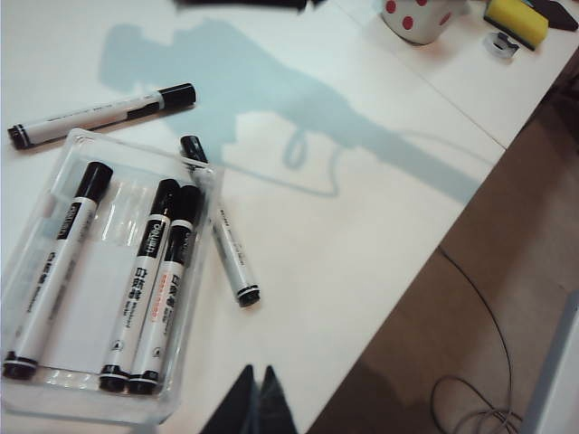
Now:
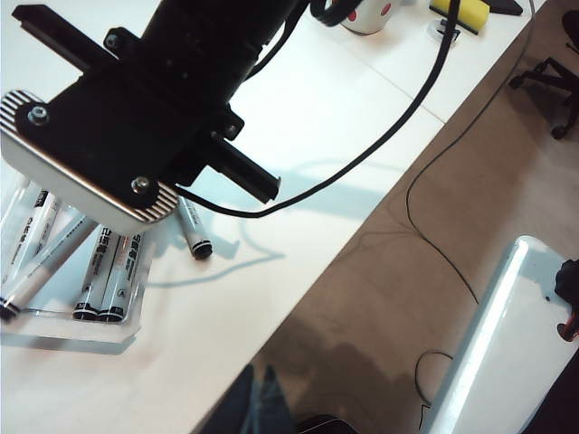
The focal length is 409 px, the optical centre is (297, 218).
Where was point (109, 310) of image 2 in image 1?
[142, 375]
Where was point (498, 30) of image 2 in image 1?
[555, 46]
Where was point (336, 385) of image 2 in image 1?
[349, 409]
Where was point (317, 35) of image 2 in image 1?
[370, 44]
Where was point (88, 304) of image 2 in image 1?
[117, 366]
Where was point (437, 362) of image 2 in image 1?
[454, 389]
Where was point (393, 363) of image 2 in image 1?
[409, 387]
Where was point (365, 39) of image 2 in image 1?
[419, 50]
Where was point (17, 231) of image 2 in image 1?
[36, 268]
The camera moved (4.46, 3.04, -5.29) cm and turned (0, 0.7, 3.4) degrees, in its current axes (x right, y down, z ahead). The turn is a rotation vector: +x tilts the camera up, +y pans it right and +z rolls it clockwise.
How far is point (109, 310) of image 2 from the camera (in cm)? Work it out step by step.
In image 1: (142, 375)
Lens distortion: small
Without the rotation = (142, 375) rotated by (0, -0.7, -3.4) degrees = (146, 385)
Disparity in y = 385 - 310 = 75 px
Pixels from centre = 385 - 218 = 167 px
Depth = (focal length * move down - pixels from centre * move ahead) / disparity = (409 * 3.04 - 167 * (-5.29)) / 75 = (1243.36 - (-883.43)) / 75 = 2126.79 / 75 = 28.4 cm
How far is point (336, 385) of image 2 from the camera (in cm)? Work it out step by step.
In image 1: (349, 409)
Lens distortion: small
Without the rotation = (349, 409) rotated by (0, -0.7, -3.4) degrees = (355, 405)
Disparity in y = 405 - 385 = 20 px
Pixels from centre = 405 - 218 = 187 px
Depth = (focal length * move down - pixels from centre * move ahead) / disparity = (409 * 3.04 - 187 * (-5.29)) / 20 = (1243.36 - (-989.23)) / 20 = 2232.59 / 20 = 111.6 cm
